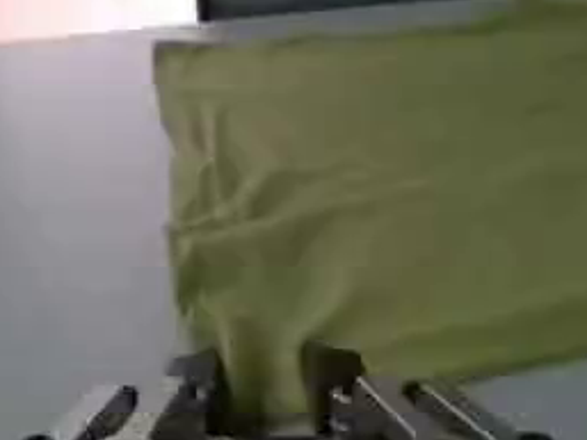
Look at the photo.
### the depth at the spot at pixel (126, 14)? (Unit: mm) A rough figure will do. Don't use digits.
one thousand seven hundred thirty-three millimetres

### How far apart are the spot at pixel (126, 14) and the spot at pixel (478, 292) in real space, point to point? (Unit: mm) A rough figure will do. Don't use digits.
one thousand six hundred twenty-four millimetres

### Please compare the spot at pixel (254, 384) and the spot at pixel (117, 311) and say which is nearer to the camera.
the spot at pixel (254, 384)

